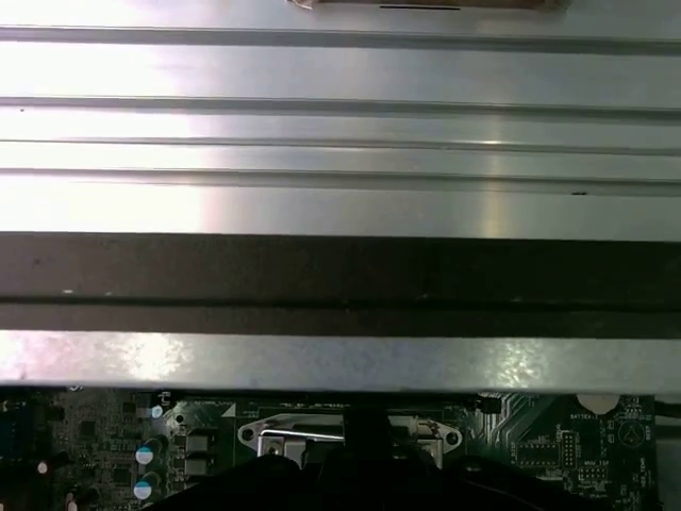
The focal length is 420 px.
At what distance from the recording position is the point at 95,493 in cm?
19.1

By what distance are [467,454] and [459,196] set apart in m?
0.13

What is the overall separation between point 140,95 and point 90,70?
0.03 metres

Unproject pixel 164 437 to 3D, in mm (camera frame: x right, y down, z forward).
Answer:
(-80, 82, 194)

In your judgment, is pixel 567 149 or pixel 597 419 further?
pixel 567 149

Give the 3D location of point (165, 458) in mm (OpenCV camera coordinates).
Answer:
(-80, 91, 193)

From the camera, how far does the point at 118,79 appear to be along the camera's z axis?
0.751 feet

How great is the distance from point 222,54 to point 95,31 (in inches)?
2.86

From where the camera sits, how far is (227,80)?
0.752ft

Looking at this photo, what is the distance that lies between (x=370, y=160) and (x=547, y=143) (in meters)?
0.10

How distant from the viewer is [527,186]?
23.0 cm

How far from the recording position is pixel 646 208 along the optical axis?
229 mm

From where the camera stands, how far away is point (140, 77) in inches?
9.02

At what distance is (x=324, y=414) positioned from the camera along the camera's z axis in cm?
19.4

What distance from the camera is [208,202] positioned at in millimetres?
227

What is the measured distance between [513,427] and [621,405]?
5.3 cm

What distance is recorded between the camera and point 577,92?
229 millimetres

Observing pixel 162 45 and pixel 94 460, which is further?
pixel 162 45

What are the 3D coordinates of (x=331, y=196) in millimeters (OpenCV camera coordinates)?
(-4, -34, 228)

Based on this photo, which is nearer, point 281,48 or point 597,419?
point 597,419

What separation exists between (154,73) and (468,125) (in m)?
0.17
